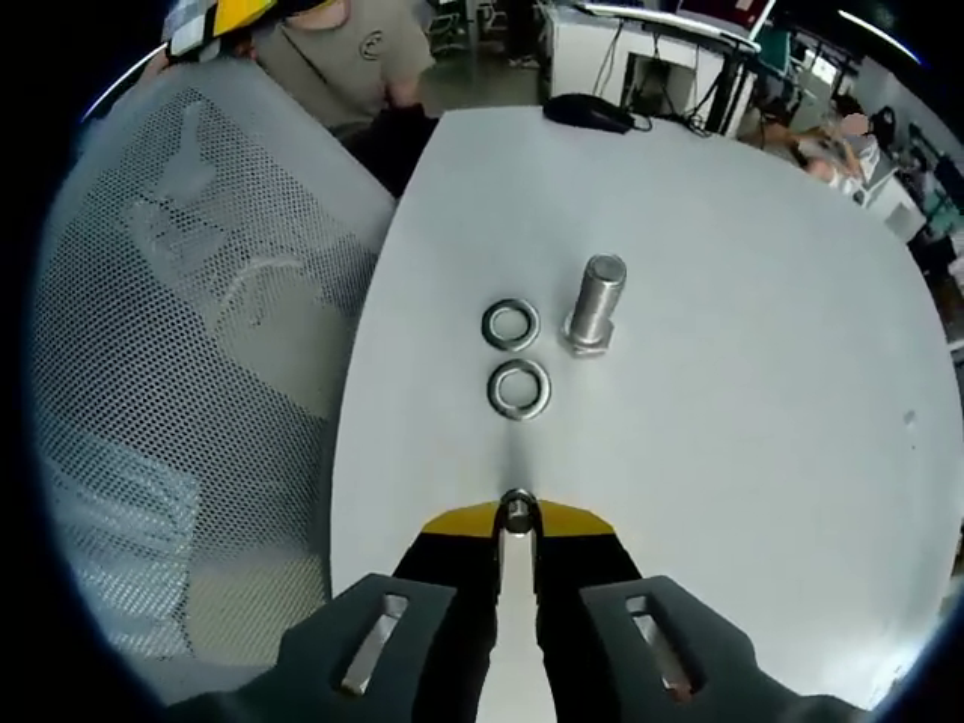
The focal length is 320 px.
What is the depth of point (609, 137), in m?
0.289
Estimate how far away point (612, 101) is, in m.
1.339
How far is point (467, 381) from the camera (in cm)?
18.5
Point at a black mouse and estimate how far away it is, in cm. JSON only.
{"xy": [574, 109], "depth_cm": 28.2}
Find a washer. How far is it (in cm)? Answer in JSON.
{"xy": [509, 305], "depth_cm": 20.1}
